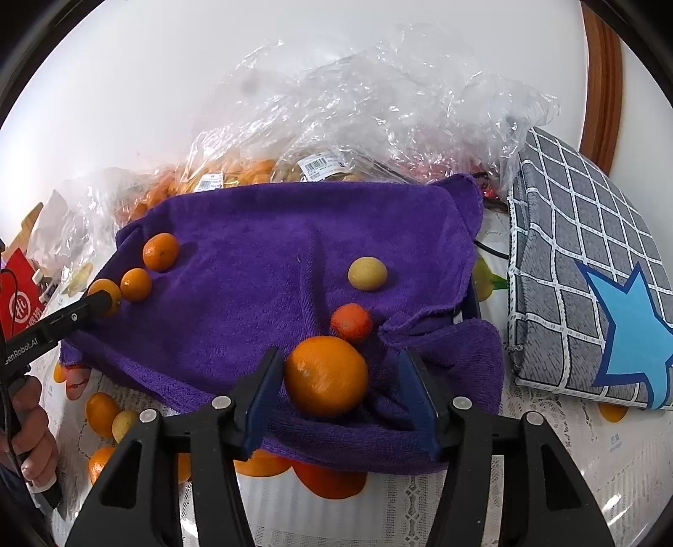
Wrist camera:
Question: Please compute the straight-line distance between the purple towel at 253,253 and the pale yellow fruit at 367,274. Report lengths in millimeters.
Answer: 111 millimeters.

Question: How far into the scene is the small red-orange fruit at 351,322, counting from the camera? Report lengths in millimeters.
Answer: 139 millimeters.

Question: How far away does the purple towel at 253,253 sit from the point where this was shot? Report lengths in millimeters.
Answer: 219 millimeters.

